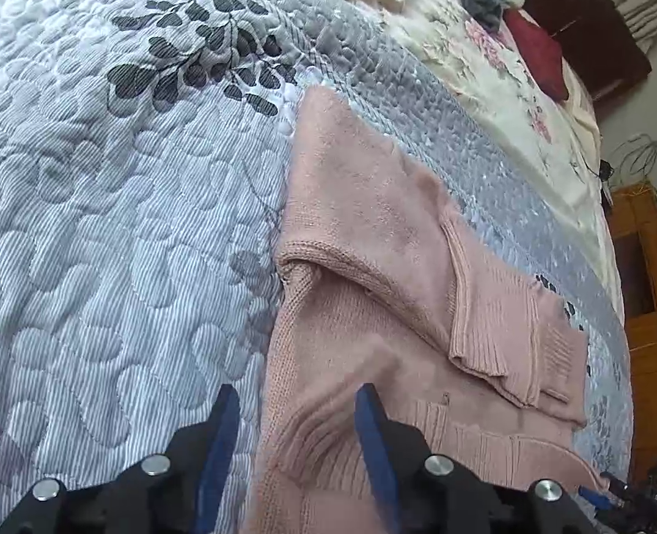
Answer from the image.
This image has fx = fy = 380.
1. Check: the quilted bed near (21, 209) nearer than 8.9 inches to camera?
Yes.
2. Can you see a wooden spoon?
No.
